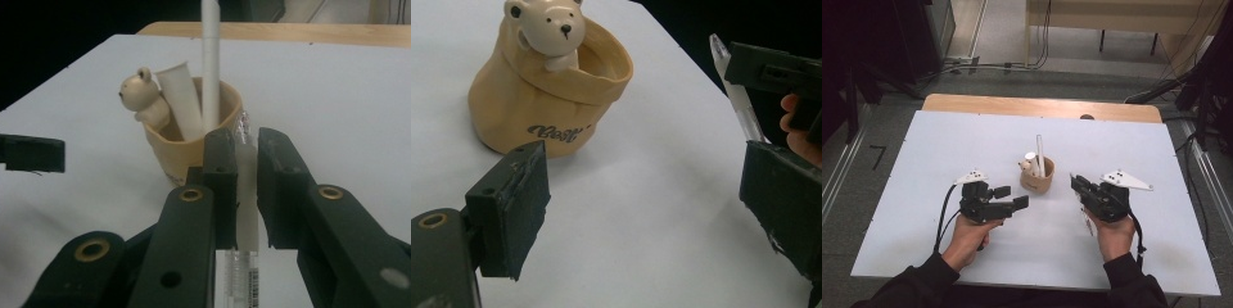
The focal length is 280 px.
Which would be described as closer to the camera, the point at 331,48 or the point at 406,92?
the point at 406,92

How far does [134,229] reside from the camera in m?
0.230

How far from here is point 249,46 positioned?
394mm

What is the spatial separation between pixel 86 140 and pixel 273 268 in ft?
0.845

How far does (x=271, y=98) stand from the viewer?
0.300m

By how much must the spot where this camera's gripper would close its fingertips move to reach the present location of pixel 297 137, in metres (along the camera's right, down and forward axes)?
(0.068, -0.023, 0.139)

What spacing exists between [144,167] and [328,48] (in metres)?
0.266

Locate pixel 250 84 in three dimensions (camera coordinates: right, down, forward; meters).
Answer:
(0.055, -0.083, 0.329)

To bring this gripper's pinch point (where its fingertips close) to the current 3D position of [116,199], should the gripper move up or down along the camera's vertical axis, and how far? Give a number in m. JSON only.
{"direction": "down", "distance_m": 0.033}

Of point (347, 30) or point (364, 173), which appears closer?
point (364, 173)

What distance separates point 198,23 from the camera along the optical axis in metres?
0.560

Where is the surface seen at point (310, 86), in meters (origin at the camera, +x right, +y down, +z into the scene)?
(0.114, -0.073, 0.296)

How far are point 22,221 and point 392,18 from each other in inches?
63.23

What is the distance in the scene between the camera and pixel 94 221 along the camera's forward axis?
246mm

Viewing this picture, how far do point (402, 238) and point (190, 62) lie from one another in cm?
33.5

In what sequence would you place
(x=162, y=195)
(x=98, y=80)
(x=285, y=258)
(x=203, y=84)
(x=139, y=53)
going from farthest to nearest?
(x=139, y=53) > (x=98, y=80) > (x=162, y=195) > (x=203, y=84) > (x=285, y=258)

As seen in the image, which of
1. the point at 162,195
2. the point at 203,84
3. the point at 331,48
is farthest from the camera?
the point at 331,48

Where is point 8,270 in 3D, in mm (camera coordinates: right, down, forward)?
(-160, 95, 236)

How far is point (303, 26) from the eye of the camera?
17.31 inches

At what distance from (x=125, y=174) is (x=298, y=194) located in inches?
8.98

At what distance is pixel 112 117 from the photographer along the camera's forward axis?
35.6 cm

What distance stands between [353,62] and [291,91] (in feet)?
0.277

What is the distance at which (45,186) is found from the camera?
0.297m

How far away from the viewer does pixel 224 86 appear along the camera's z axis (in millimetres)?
202

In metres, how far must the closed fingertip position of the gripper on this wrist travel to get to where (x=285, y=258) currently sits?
0.098

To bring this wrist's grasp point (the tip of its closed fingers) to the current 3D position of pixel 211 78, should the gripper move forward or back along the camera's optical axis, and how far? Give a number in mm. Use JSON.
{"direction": "forward", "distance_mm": 85}

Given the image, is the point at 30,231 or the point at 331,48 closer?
the point at 30,231
